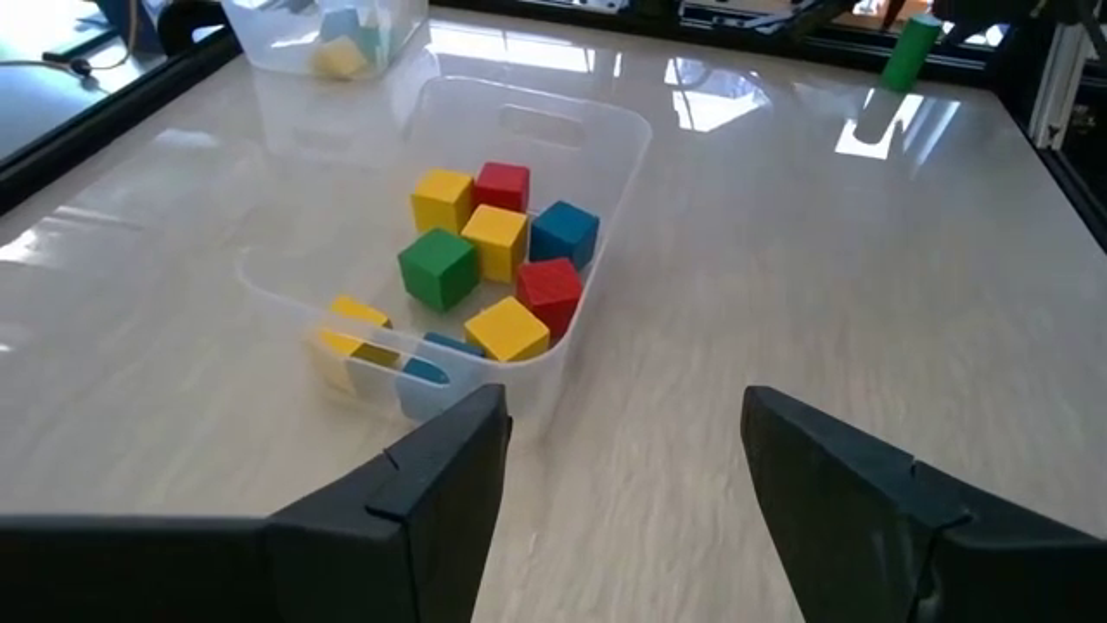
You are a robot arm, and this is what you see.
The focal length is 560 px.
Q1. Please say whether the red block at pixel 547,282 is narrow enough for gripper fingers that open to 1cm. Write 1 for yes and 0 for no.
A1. 0

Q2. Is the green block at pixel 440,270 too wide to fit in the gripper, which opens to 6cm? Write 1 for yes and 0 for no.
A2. 0

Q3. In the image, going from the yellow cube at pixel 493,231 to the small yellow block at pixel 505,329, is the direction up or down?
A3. down

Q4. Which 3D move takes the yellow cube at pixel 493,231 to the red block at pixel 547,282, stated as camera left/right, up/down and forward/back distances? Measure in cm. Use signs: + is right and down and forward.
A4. (+3.0, +3.0, -2.5)

